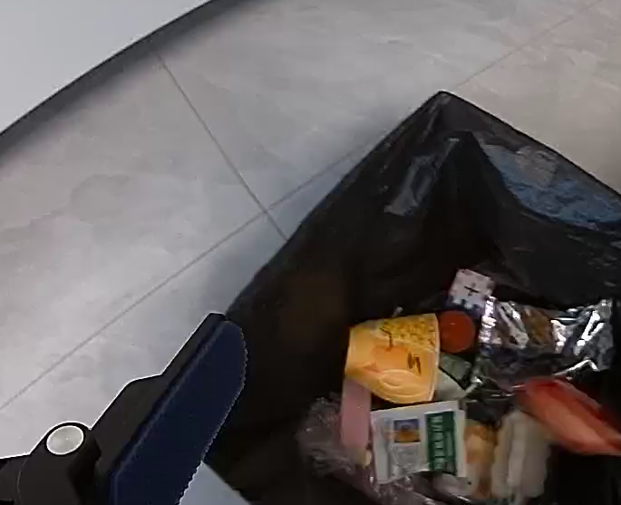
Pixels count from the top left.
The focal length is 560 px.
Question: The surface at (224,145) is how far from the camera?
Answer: The surface at (224,145) sits about 27.7 inches away.

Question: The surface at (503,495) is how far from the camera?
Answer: The surface at (503,495) sits about 18.0 inches away.

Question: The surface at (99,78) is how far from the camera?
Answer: The surface at (99,78) sits about 30.3 inches away.

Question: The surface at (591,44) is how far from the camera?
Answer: The surface at (591,44) sits about 28.0 inches away.

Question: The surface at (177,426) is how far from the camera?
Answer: The surface at (177,426) sits about 3.5 inches away.

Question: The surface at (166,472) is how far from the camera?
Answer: The surface at (166,472) sits about 3.3 inches away.

